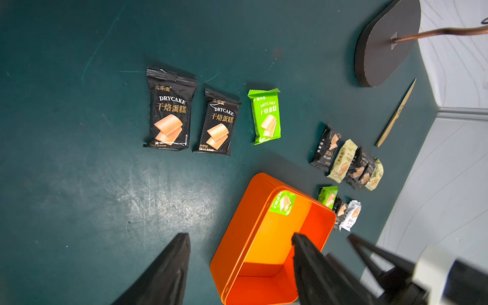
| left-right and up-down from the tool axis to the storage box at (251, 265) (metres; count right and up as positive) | (0.02, -0.25) |
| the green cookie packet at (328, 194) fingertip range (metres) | 0.33 |
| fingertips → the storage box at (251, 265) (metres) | 0.28 |
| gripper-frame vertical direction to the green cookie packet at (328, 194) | down |
